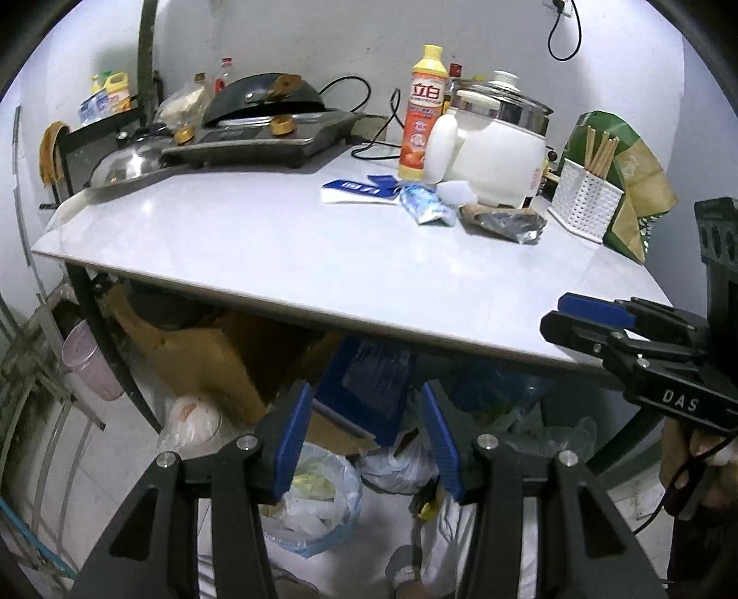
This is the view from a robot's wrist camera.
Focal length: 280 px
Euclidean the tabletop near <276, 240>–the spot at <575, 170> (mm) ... 480
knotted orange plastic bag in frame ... no
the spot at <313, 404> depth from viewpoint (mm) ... 444
